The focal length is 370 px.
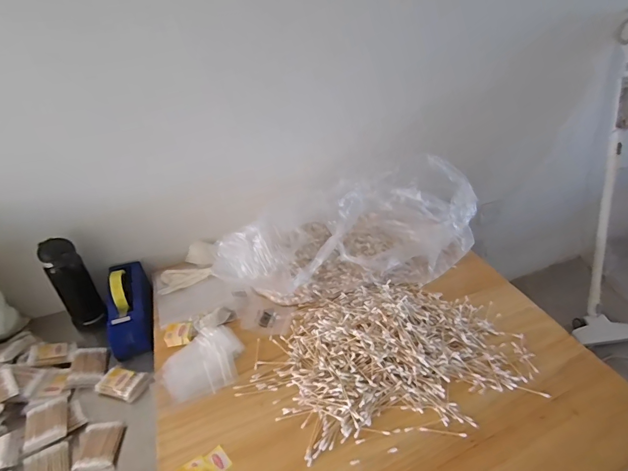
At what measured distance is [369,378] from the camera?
639 mm

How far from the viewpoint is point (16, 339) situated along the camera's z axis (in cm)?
84.3

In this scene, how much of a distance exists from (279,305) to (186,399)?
0.24m

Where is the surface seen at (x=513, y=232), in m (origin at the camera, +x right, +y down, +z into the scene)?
(0.791, -0.012, 1.389)

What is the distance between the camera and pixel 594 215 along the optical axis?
1.17 metres

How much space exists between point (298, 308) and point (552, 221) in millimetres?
1046

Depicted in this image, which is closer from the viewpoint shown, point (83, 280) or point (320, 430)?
point (320, 430)

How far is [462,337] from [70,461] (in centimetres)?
69.7

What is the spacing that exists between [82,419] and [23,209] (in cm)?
46.3

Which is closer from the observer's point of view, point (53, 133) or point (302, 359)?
point (302, 359)

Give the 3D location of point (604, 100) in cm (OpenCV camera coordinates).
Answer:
(85.7, -39.9, 100.8)

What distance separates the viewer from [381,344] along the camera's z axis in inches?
26.23

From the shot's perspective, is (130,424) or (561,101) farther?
(561,101)

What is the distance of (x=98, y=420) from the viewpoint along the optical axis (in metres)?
0.70

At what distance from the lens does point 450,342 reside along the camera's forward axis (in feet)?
2.28

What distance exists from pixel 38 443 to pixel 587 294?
62.79 inches

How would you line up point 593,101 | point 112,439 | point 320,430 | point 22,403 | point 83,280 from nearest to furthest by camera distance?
point 320,430 < point 112,439 < point 22,403 < point 83,280 < point 593,101

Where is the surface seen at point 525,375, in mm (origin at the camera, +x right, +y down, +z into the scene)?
(388, 257, 640)

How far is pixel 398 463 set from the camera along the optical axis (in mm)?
545

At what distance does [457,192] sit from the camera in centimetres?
79.0

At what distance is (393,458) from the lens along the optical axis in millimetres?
550

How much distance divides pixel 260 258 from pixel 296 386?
23.2 centimetres

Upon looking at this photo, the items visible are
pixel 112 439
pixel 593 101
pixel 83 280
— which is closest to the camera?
pixel 112 439
